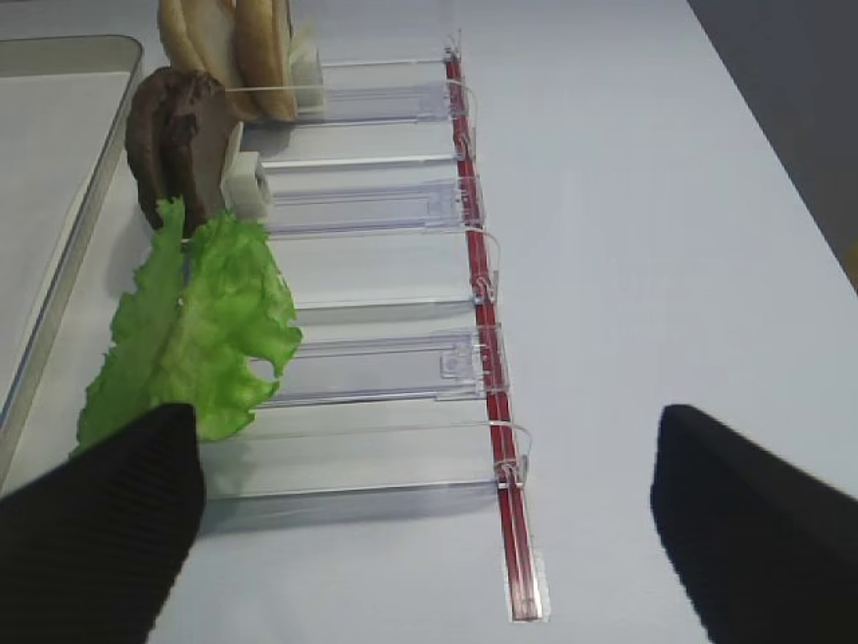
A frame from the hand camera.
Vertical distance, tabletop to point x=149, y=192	67 mm
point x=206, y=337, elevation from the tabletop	65 mm
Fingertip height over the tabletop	171 mm
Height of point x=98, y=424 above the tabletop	68 mm
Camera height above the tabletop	284 mm
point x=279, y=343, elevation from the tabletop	73 mm
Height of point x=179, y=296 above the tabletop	65 mm
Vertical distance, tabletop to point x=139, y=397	57 mm
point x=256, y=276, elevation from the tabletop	82 mm
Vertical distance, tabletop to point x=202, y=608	0 mm
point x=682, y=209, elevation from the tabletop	0 mm
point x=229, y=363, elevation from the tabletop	66 mm
